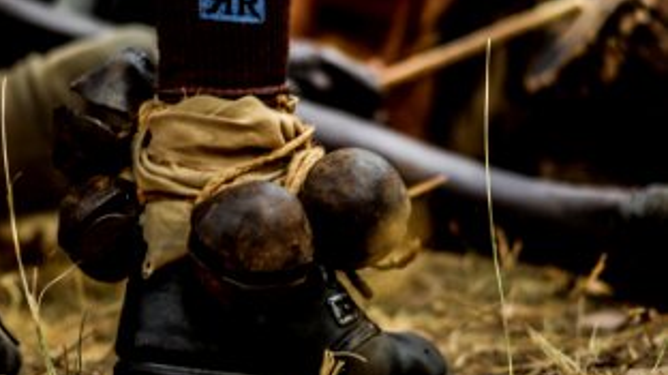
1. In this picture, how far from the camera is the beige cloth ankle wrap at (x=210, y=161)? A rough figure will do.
134 cm
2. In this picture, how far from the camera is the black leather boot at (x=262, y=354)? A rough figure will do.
130 cm
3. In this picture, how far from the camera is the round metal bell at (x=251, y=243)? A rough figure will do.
125 cm
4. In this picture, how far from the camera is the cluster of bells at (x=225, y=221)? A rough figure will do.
126 cm
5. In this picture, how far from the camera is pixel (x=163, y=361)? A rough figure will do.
129 cm
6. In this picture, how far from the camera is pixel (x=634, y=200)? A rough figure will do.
171 cm
